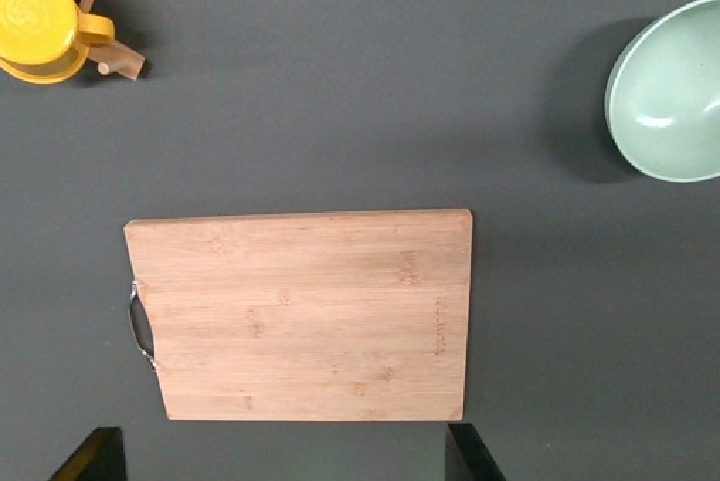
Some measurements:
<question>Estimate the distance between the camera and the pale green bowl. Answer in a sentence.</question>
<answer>The camera is separated from the pale green bowl by 44.5 cm.</answer>
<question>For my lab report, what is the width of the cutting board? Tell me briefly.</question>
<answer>Measured across, the cutting board comes to 32.4 cm.</answer>
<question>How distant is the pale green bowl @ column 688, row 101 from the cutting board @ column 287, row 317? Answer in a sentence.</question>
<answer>The distance separating the cutting board @ column 287, row 317 and the pale green bowl @ column 688, row 101 is roughly 40.0 cm.</answer>
